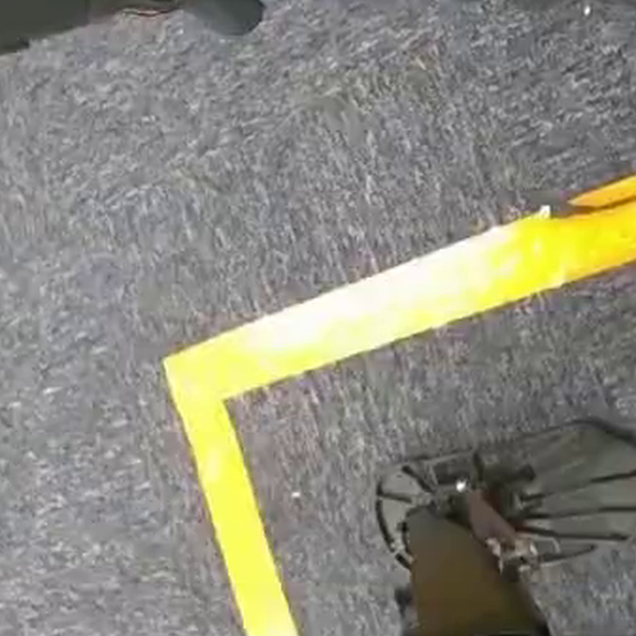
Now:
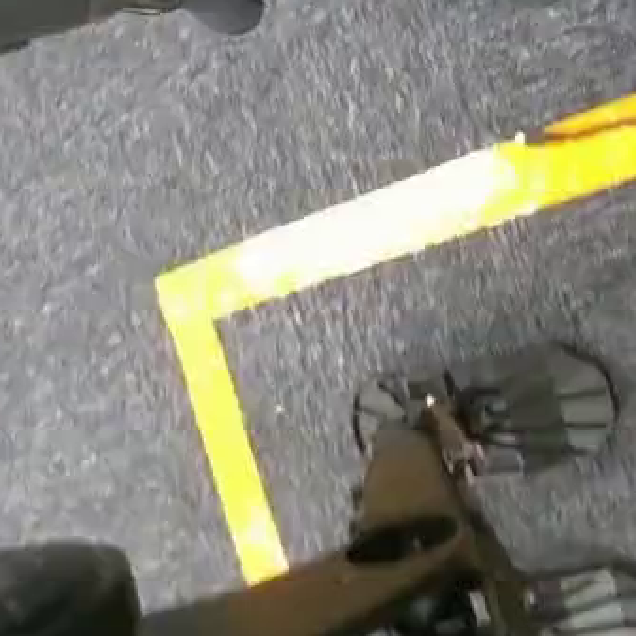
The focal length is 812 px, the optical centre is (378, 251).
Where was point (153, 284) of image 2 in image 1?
[162, 364]
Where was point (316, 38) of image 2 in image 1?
[331, 111]
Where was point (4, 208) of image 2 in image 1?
[5, 287]
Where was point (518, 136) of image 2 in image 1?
[543, 209]
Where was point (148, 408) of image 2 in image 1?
[155, 494]
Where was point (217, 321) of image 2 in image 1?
[229, 401]
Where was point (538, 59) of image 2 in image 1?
[562, 130]
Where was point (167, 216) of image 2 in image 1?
[176, 293]
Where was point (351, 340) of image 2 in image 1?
[372, 421]
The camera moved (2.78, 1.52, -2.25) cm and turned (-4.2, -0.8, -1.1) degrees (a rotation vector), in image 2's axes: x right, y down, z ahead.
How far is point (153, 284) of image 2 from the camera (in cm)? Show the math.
Same point in image 1: (162, 364)
Lens distortion: small
Corrected for the turn = (162, 364) rotated by (4.2, 0.8, 1.1) degrees = (174, 300)
Disparity in x = 174 - 153 = 21 px
Pixels from centre = 174 - 378 = -204 px
Depth = (focal length * move right - pixels from centre * move ahead) / disparity = (812 * 2.78 - (-204) * (-2.25)) / 21 = (2257.36 - 459) / 21 = 1798.36 / 21 = 85.6 cm
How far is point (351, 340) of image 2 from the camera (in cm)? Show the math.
Same point in image 1: (372, 421)
Lens distortion: small
Corrected for the turn = (372, 421) rotated by (4.2, 0.8, 1.1) degrees = (381, 360)
Disparity in x = 381 - 351 = 30 px
Pixels from centre = 381 - 378 = 3 px
Depth = (focal length * move right - pixels from centre * move ahead) / disparity = (812 * 2.78 - 3 * (-2.25)) / 30 = (2257.36 - (-6.75)) / 30 = 2264.11 / 30 = 75.5 cm
